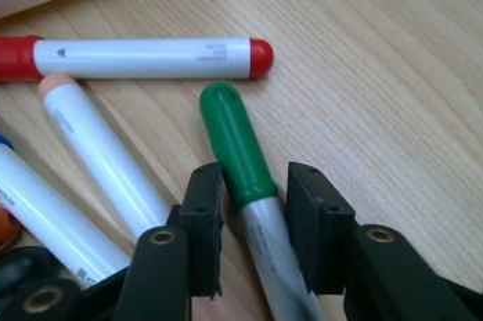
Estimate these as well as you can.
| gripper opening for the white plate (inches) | white plate not visible |
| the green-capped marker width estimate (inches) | 0.6 |
